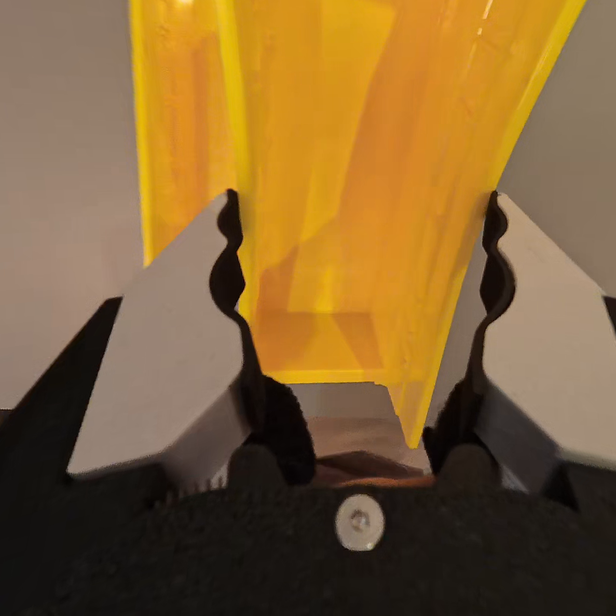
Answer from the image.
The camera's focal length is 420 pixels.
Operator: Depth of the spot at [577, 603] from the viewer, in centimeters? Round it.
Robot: Around 5 cm.
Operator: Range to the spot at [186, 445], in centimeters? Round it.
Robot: Roughly 7 cm.
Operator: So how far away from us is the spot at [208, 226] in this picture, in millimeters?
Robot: Estimated at 113 mm.
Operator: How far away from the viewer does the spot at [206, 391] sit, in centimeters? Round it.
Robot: About 8 cm.
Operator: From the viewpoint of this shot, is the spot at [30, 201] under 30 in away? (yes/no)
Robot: yes
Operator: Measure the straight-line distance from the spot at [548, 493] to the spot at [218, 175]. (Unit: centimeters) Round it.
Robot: 38 cm or so.
